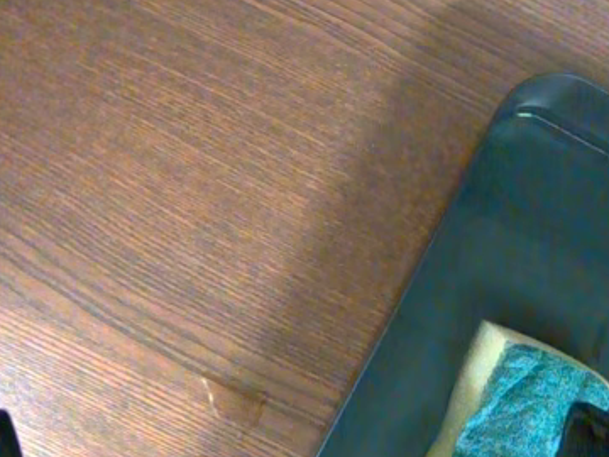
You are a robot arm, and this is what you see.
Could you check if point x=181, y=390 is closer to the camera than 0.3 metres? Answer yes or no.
yes
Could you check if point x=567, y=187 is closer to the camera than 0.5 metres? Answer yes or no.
yes
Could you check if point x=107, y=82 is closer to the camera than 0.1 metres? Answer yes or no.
no
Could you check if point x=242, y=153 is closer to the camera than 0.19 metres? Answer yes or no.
no
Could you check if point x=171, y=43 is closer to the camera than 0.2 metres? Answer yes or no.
no
